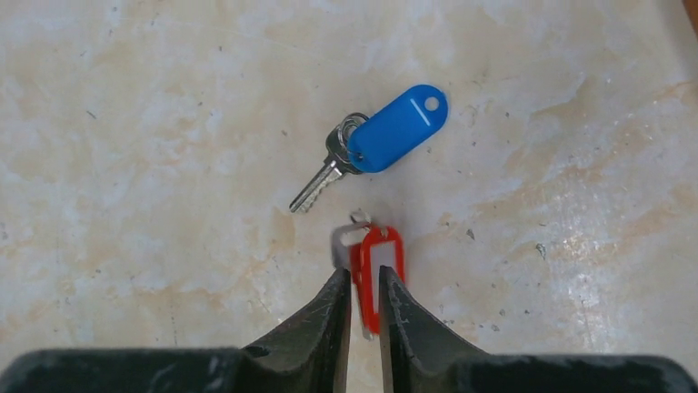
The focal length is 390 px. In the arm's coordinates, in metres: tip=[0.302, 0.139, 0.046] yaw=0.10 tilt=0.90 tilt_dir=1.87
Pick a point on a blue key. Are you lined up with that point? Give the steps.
Blue key: at (412, 117)
Spot straight below the gripper: (384, 266)
Gap right in the picture ~ 0.014 m
Gap up in the picture ~ 0.065 m
Picture right, in the arm's axes = (cos(yaw), sin(yaw)) = (cos(0.10), sin(0.10)) = (0.995, 0.100)
Picture up, in the arm's axes = (-sin(yaw), cos(yaw)) = (-0.100, 0.995)
Move = gap right * picture right + gap up * picture up = 0.014 * (0.995, 0.100) + 0.065 * (-0.100, 0.995) = (0.007, 0.066) m
New position = tip + move = (0.302, 0.139) + (0.007, 0.066) = (0.309, 0.205) m
Length of the move = sqrt(0.007**2 + 0.066**2) = 0.066 m
Lined up (within 0.02 m)? 0.066 >= 0.02, so no
